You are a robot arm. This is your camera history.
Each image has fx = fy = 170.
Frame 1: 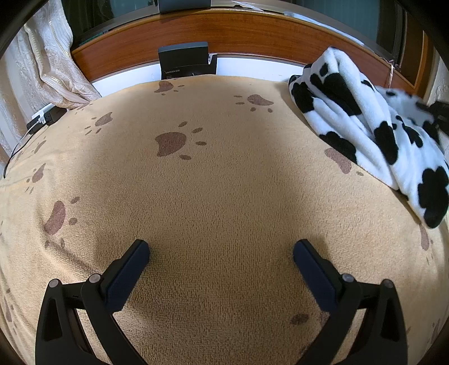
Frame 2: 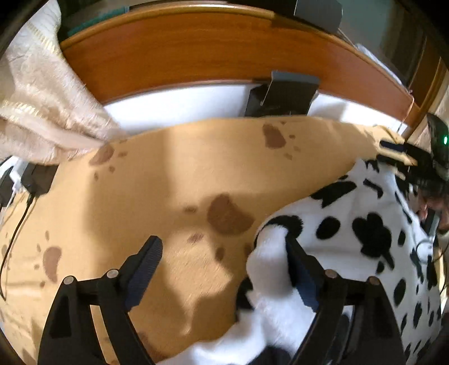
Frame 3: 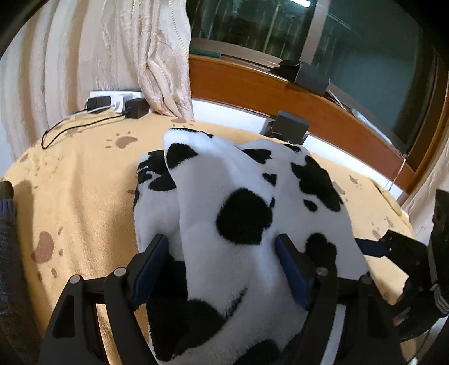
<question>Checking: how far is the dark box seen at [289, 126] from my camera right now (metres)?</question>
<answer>0.389 metres.</answer>
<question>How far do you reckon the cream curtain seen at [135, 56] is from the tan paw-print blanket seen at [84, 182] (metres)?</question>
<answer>0.271 metres.</answer>
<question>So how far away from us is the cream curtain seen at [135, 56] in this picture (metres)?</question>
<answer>0.239 metres.</answer>
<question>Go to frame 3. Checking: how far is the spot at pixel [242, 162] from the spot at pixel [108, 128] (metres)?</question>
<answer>0.324 metres.</answer>
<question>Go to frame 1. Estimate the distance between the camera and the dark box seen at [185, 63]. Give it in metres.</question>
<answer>0.276 metres.</answer>
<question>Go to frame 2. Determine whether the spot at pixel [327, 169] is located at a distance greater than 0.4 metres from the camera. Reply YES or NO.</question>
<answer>NO.</answer>
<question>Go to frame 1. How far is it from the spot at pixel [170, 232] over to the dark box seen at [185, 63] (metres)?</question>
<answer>0.330 metres.</answer>
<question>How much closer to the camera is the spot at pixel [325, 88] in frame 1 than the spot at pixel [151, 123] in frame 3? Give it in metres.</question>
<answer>0.182 metres.</answer>
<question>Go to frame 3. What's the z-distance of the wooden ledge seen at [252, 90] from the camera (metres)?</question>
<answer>0.361 metres.</answer>
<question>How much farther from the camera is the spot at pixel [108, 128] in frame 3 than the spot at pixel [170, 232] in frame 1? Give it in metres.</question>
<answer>0.181 metres.</answer>
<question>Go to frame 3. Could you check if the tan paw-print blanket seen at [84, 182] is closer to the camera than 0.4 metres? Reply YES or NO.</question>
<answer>YES.</answer>
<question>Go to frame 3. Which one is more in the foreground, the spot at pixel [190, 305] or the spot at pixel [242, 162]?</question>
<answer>The spot at pixel [190, 305].</answer>
